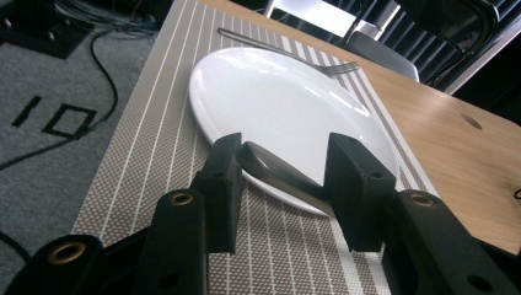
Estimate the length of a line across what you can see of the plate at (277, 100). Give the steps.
True size: about 19.9 cm
Edge pixels: (191, 77), (393, 154)
Apparent size = sqrt((393 - 191)^2 + (154 - 77)^2) = 216 px
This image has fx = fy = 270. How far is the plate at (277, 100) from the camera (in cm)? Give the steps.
Distance from the camera = focal length * true size / apparent size = 270 * 19.9 / 216 = 24.9 cm
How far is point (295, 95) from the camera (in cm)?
28.7
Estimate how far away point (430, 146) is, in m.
0.352
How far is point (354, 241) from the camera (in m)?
0.082
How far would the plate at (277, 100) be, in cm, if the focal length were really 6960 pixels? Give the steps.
Distance from the camera = focal length * true size / apparent size = 6960 * 19.9 / 216 = 641.2 cm
